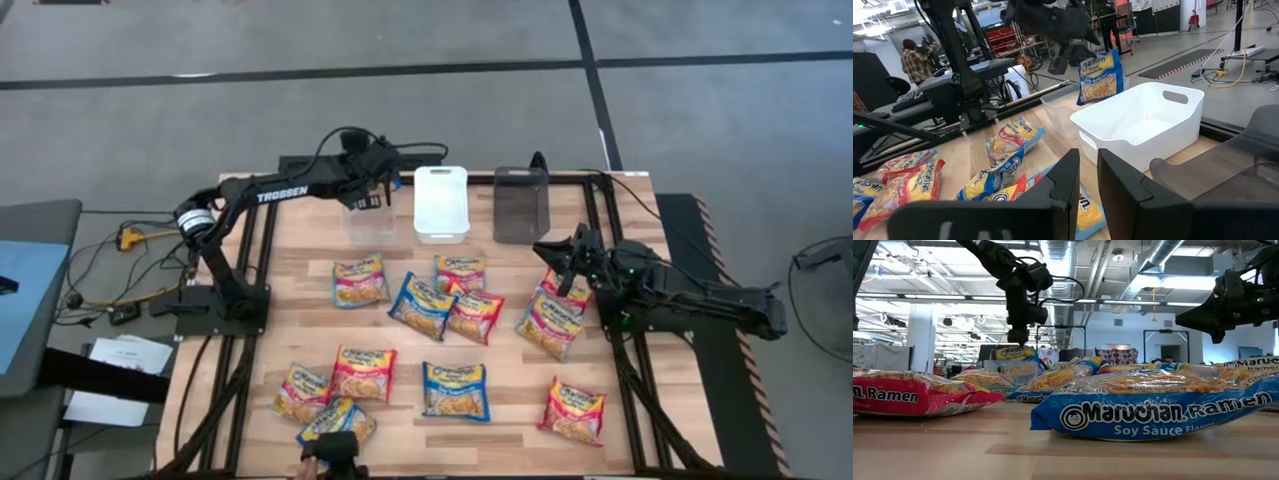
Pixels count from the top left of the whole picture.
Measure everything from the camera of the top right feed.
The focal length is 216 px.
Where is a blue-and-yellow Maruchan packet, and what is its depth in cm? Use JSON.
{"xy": [1098, 76], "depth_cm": 53.5}
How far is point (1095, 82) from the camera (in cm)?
54.3
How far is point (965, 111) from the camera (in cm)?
72.2
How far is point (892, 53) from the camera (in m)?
4.331
